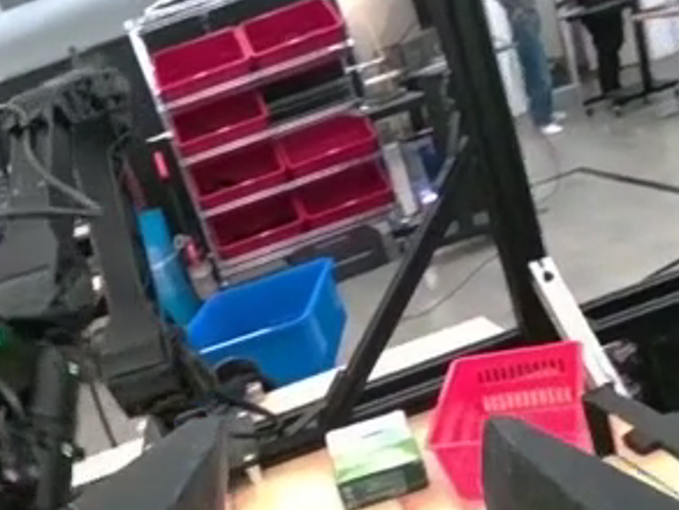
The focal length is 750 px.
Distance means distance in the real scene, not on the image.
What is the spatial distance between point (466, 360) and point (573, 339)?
0.09 metres

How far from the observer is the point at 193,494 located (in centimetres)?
8.1

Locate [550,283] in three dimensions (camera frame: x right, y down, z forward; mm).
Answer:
(194, 29, 709)

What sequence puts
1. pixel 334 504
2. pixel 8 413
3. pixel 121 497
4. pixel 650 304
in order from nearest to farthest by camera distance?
pixel 121 497 → pixel 8 413 → pixel 334 504 → pixel 650 304

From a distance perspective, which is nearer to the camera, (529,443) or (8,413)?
(529,443)

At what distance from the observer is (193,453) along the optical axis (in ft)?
0.29

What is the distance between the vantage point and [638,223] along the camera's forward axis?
347.8cm

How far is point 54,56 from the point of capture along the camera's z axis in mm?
4371

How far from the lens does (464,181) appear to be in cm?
70.4

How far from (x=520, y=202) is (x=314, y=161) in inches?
130.81

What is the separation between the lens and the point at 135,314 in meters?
0.67

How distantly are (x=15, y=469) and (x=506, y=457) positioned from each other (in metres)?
0.45

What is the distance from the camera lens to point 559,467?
0.09 m

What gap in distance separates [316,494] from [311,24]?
11.866 ft

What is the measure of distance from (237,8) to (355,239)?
53.89 inches

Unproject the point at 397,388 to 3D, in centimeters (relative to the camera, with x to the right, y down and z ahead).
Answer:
(5.7, 13.6, 75.3)

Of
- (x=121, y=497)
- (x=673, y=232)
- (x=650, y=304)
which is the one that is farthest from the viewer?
(x=673, y=232)

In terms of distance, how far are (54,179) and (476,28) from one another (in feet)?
1.23

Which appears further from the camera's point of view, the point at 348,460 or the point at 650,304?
the point at 650,304

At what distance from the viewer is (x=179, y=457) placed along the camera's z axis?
3.44 inches

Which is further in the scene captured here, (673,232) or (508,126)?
(673,232)

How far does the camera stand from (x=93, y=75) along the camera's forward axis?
0.69 meters

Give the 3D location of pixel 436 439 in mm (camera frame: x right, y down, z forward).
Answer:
(75, 144, 580)
